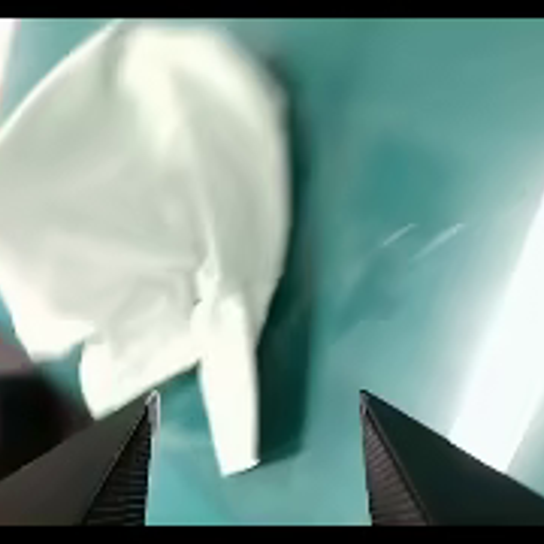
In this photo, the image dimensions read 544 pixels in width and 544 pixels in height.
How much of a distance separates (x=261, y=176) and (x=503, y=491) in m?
0.328

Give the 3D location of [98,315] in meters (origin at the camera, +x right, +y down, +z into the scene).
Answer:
(-0.125, 0.031, 0.489)

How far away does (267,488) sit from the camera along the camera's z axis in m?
0.445

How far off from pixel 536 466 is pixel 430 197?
14.8cm

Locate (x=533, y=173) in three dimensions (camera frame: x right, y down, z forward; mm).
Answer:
(129, -48, 359)

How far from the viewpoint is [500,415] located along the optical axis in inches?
14.11

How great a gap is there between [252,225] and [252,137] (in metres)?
0.053

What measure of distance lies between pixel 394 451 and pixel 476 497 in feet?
0.098

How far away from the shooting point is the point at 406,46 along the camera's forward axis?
1.313 ft

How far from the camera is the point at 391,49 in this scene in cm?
40.6

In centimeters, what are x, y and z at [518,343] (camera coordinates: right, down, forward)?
(12.3, 3.6, 35.7)

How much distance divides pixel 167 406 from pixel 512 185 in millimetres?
282

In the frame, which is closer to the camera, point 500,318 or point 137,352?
point 500,318

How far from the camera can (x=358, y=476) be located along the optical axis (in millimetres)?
404

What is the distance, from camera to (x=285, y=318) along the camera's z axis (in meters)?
0.442

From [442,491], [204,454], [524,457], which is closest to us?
[442,491]

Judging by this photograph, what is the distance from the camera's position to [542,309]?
351mm

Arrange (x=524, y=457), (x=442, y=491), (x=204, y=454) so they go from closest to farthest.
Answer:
(x=442, y=491) → (x=524, y=457) → (x=204, y=454)

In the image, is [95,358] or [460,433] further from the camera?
[95,358]

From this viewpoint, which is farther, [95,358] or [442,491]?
[95,358]

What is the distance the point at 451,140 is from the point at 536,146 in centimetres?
4.3

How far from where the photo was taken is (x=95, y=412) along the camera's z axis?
539mm

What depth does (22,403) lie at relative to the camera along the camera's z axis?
57.7 cm
